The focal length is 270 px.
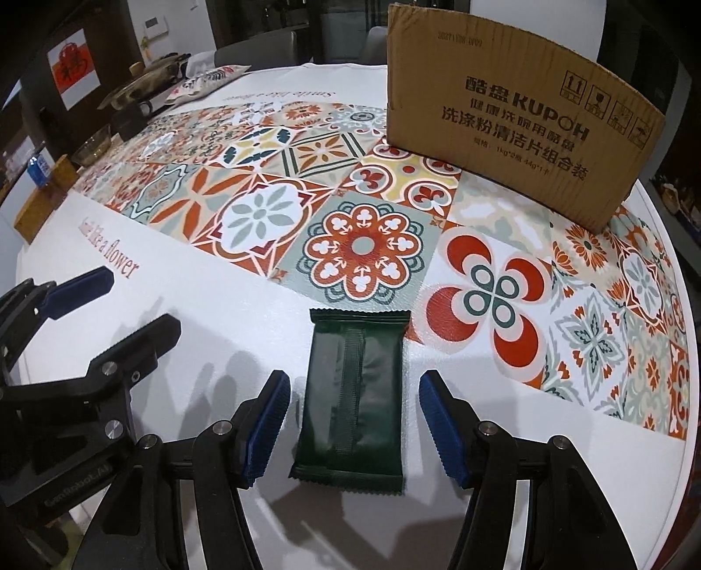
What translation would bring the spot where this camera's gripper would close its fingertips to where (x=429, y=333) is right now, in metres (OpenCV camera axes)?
(0.041, -0.019, 0.018)

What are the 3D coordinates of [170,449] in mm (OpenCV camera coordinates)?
(-58, 47, 61)

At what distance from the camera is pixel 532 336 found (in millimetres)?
141

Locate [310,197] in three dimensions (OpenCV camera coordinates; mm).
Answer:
(-35, -84, 206)

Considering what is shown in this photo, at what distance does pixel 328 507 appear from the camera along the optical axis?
10.6cm

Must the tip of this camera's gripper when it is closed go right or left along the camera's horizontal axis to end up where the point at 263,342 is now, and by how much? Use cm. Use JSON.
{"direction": "left", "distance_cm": 5.4}

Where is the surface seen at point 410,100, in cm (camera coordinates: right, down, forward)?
(4.7, -17.2, 18.0)

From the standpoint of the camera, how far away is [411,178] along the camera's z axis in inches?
8.34

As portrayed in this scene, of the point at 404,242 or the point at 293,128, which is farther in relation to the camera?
the point at 293,128

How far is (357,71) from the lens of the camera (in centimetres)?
41.5

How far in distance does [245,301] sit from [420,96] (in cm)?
21.1

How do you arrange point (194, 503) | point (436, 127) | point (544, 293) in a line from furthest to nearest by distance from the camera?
1. point (436, 127)
2. point (544, 293)
3. point (194, 503)

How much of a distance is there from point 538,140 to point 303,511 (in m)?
0.292

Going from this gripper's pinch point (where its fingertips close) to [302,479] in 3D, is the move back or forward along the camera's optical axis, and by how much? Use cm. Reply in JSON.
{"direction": "back", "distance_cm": 2.2}

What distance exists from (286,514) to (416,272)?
0.160 metres

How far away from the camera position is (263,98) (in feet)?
1.180

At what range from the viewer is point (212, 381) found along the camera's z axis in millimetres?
140

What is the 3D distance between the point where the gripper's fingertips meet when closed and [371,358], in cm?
1.2

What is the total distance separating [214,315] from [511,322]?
18.8 cm

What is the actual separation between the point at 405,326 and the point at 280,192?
157mm

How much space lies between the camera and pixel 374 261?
0.171 meters

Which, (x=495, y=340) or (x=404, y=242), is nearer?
(x=495, y=340)

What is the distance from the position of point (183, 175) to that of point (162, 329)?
0.252 metres

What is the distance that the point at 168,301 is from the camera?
0.550 ft

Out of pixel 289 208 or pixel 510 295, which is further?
pixel 289 208

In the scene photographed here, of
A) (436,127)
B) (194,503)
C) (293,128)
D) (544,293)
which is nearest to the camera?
(194,503)

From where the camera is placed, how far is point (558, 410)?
118 mm
